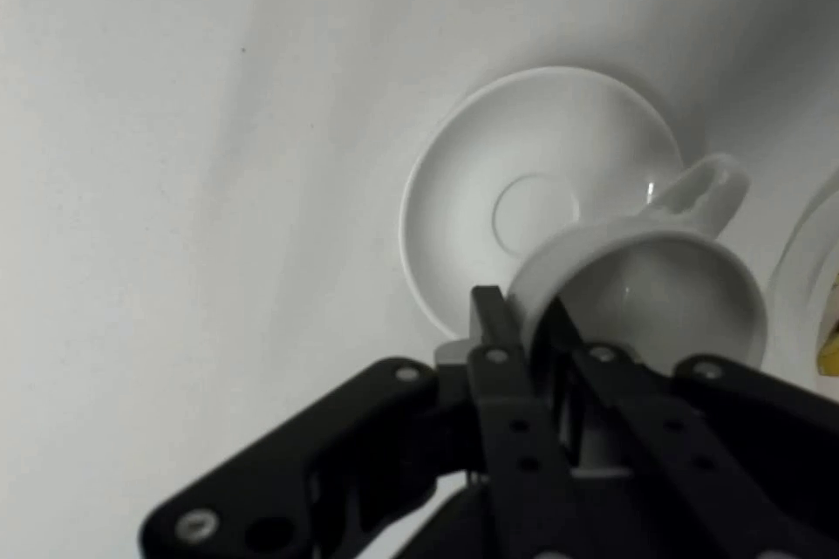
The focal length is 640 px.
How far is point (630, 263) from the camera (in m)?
0.188
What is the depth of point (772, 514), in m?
0.077
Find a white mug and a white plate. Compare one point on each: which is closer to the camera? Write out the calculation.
White mug: at (659, 294), depth ≈ 18.7 cm
White plate: at (550, 156), depth ≈ 26.1 cm
Comparison: 18.7 < 26.1
Closer: white mug
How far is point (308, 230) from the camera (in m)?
0.256
